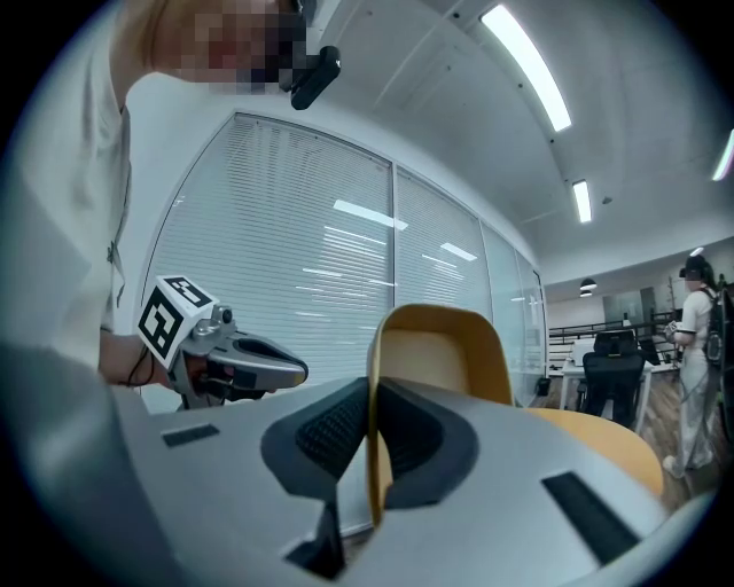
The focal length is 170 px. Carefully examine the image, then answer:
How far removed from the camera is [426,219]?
1.150 m

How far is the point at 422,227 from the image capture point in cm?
111.2

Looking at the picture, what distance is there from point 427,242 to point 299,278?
83.7 centimetres

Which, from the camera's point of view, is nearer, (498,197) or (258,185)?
(258,185)

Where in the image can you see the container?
[443, 354]

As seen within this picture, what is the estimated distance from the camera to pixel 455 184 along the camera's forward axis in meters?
1.493

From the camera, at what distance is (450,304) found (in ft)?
3.666

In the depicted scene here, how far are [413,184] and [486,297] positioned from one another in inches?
45.68

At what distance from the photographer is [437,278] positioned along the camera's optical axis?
3.596 feet

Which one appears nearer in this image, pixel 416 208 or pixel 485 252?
pixel 416 208

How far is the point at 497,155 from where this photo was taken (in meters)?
1.811

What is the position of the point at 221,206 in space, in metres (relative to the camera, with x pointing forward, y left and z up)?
(0.557, 0.634, 0.363)

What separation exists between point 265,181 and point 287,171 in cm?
12.8

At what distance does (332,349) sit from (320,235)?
0.511 metres

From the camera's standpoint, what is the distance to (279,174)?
693 millimetres

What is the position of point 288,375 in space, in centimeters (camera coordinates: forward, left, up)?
(17.6, 9.5, -9.6)

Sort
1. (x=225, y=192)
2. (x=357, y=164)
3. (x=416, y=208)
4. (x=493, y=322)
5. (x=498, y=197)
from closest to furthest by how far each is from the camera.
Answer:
(x=225, y=192)
(x=357, y=164)
(x=416, y=208)
(x=493, y=322)
(x=498, y=197)

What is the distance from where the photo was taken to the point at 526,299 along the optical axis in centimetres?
214.3
